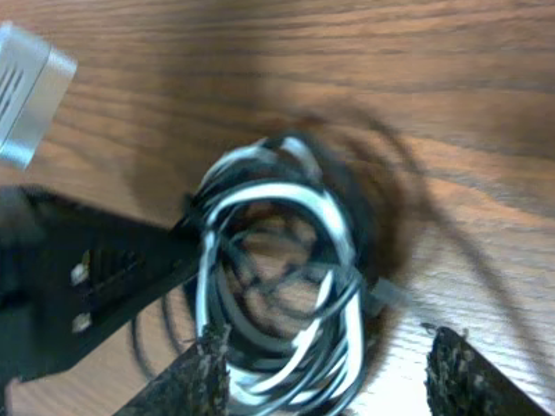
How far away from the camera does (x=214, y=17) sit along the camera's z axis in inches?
10.26

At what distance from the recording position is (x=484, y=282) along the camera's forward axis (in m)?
0.17

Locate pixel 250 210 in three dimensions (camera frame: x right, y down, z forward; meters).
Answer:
(-0.013, 0.001, 0.235)

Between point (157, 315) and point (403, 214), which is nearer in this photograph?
point (403, 214)

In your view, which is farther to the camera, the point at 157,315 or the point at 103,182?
the point at 103,182

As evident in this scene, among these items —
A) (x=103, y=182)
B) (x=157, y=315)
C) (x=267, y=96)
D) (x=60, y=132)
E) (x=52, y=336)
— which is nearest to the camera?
(x=52, y=336)

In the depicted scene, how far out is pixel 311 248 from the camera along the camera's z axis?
0.21 m

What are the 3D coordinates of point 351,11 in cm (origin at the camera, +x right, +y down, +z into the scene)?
(3.5, -9.2, 20.8)

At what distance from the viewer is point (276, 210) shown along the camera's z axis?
0.23 metres

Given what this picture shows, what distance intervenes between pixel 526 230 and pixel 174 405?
141 mm

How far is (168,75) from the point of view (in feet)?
0.92

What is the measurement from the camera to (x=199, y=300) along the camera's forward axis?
221mm

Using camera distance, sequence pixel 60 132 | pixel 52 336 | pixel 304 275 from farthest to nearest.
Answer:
pixel 60 132, pixel 304 275, pixel 52 336

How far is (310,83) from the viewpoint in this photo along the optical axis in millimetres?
219

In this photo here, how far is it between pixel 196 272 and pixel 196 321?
0.03m

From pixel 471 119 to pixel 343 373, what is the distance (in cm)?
11.8

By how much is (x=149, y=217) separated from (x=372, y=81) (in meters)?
0.16

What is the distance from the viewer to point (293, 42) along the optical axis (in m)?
0.23

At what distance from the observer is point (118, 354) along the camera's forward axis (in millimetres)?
296

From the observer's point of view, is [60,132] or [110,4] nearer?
[110,4]

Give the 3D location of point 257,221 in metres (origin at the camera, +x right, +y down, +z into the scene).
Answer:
(-0.010, 0.007, 0.233)

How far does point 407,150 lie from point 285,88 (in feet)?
0.24

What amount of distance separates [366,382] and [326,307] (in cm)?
3.9
